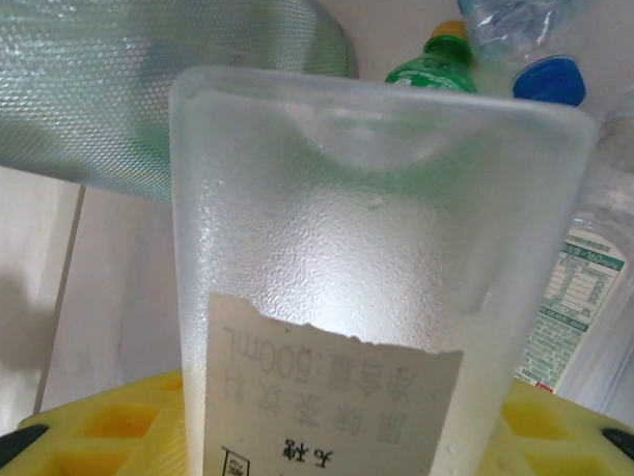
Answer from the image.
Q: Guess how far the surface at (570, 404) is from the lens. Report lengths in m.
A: Roughly 0.068 meters from the viewpoint.
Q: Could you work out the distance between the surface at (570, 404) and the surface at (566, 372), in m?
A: Close to 0.105 meters.
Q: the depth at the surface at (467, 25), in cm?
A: Roughly 23.7 centimeters from the viewpoint.
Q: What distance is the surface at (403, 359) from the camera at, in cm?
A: 5.2 centimeters from the camera.
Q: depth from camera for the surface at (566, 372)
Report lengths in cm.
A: Depth: 15.6 centimeters.
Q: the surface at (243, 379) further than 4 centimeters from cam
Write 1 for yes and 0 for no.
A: 1
